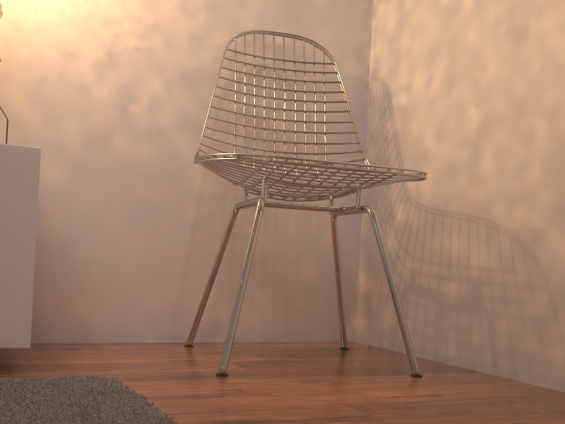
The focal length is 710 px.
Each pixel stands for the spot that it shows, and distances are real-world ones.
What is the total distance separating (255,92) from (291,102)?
0.18 meters

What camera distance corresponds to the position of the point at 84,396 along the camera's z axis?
3.50 ft

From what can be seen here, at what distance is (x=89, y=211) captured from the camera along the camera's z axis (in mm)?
1858

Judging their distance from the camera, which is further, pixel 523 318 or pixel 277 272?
pixel 277 272

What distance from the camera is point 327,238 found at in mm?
2178

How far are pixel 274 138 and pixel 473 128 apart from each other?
1.75 ft

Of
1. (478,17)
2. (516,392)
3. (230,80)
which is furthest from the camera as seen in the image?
(230,80)

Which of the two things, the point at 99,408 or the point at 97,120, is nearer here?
the point at 99,408

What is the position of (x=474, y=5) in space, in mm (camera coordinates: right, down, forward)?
(491, -527, 1849)

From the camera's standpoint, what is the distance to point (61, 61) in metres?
1.84

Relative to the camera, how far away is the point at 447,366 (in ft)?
5.83

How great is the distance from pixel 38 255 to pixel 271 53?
885 mm

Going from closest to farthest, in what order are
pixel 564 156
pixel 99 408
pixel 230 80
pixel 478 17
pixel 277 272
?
1. pixel 99 408
2. pixel 564 156
3. pixel 478 17
4. pixel 230 80
5. pixel 277 272

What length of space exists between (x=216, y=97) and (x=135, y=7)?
324 millimetres

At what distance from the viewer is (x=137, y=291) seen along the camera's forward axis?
1.91 m

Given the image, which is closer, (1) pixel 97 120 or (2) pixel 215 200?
(1) pixel 97 120

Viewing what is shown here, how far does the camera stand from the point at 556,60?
1.59 m

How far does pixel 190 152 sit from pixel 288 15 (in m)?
0.53

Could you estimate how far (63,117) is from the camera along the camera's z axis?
6.04 ft

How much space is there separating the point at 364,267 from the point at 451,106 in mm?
581

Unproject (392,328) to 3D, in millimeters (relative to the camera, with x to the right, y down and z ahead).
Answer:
(321, 340, 2041)

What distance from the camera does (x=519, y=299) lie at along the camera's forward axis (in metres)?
1.61

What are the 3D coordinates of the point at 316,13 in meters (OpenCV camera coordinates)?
(0.10, -0.60, 2.19)
